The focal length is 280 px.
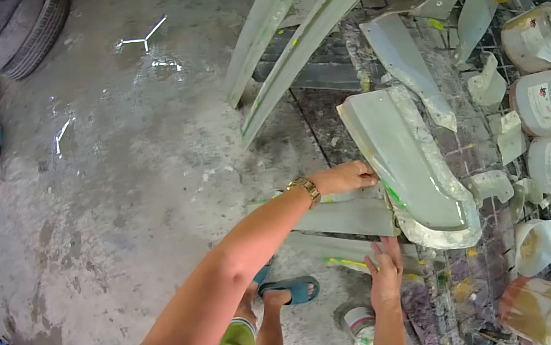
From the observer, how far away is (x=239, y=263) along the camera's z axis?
33.2 cm

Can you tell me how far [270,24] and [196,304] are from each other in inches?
25.51

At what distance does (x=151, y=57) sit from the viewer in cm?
126.3

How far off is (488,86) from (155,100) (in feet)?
4.332

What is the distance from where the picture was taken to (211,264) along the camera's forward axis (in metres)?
0.303

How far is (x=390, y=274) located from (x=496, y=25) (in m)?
0.696

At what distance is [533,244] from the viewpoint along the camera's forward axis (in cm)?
42.6

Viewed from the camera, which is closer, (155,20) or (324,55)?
(324,55)

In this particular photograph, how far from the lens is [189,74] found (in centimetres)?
126.3

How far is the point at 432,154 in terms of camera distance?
42.6 centimetres

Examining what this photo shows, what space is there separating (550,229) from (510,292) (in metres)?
0.185

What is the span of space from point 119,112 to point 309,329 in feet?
4.717

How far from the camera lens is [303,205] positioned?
1.424ft

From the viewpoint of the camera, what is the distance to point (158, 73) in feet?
4.130

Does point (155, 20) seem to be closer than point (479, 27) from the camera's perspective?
No

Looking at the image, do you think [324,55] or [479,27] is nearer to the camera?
[479,27]

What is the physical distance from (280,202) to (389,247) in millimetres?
262

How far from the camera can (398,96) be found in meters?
0.415

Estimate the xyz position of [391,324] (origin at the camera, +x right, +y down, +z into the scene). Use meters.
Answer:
(0.184, 0.251, 0.379)

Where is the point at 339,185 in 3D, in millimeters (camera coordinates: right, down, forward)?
(110, 23, 472)

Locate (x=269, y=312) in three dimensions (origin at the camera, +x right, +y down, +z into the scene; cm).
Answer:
(-4.2, 54.4, 100.6)

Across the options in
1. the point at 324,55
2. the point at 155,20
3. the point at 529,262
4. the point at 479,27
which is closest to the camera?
the point at 529,262

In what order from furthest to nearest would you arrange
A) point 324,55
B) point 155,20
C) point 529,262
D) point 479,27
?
point 155,20
point 324,55
point 479,27
point 529,262
